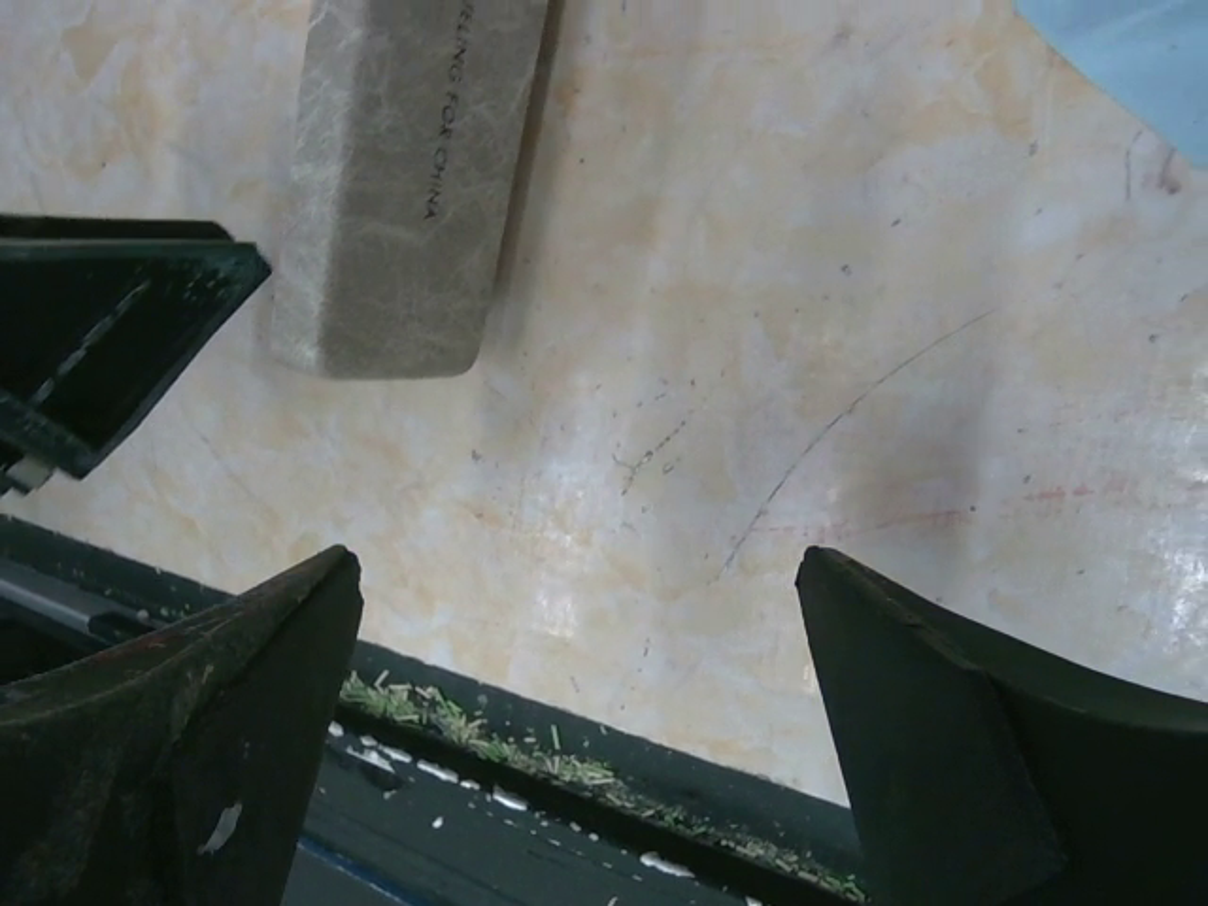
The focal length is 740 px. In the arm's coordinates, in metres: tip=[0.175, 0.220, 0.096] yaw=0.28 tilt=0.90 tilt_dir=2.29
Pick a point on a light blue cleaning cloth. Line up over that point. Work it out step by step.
Light blue cleaning cloth: at (1142, 48)
Going straight down, the gripper lands at: (722, 503)
Offset right in the image ≈ 0.098 m
Offset up in the image ≈ 0.112 m
Image right, in the arm's axes = (cos(yaw), sin(yaw)) = (cos(0.28), sin(0.28)) = (0.961, 0.276)
Image up, in the arm's axes = (-sin(yaw), cos(yaw)) = (-0.276, 0.961)
Move = offset right * image right + offset up * image up = 0.098 * (0.961, 0.276) + 0.112 * (-0.276, 0.961) = (0.063, 0.135) m
New position = tip + move = (0.175, 0.220) + (0.063, 0.135) = (0.238, 0.355) m
Distance to move = sqrt(0.063^2 + 0.135^2) = 0.149 m
Lined up before moving (within 0.02 m)? 0.149 >= 0.02, so no
